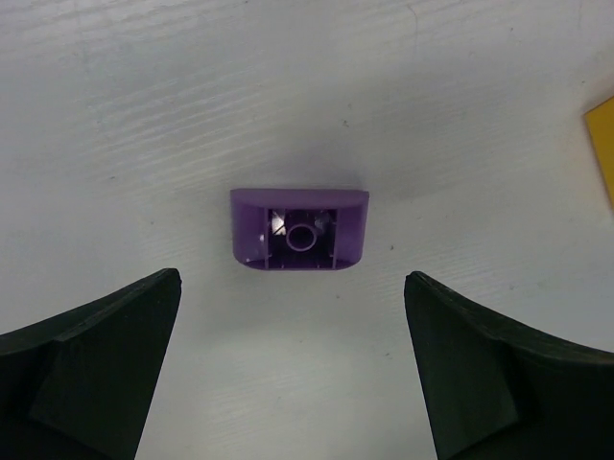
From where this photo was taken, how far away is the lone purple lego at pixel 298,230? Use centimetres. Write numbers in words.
Sixteen centimetres.
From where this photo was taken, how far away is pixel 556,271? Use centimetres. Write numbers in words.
Twenty-one centimetres.
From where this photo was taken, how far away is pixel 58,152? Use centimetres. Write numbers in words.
Sixteen centimetres.
